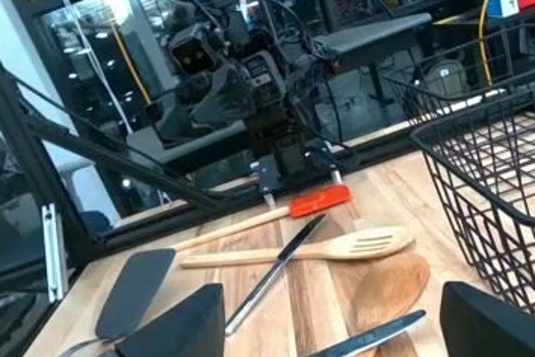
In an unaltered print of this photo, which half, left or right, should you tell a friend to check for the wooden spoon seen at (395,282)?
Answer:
Right
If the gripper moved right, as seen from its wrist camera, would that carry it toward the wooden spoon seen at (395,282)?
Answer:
Yes
